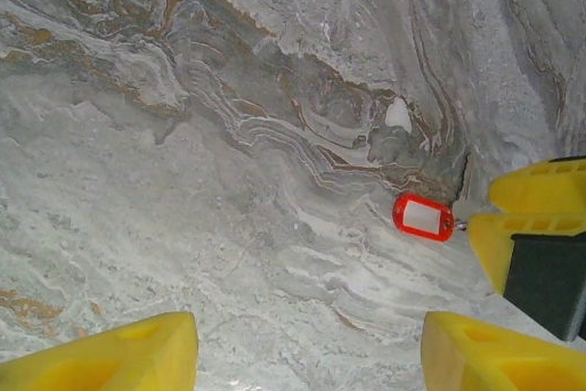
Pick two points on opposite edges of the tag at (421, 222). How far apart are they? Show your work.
True span ≈ 2.2 cm
Opposite edges: (418, 236), (428, 200)
Span in the image = √((428 - 418)² + (236 - 200)²) = 37 px
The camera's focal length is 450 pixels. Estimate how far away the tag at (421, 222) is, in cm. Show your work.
Distance = focal length × true span / span in the image = 450 × 2.2 / 37 = 26.8 cm
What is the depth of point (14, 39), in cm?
14.1
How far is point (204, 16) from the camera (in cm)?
18.0
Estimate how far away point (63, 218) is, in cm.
14.9
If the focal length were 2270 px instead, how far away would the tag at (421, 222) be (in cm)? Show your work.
Distance = focal length × true span / span in the image = 2270 × 2.2 / 37 = 135.0 cm
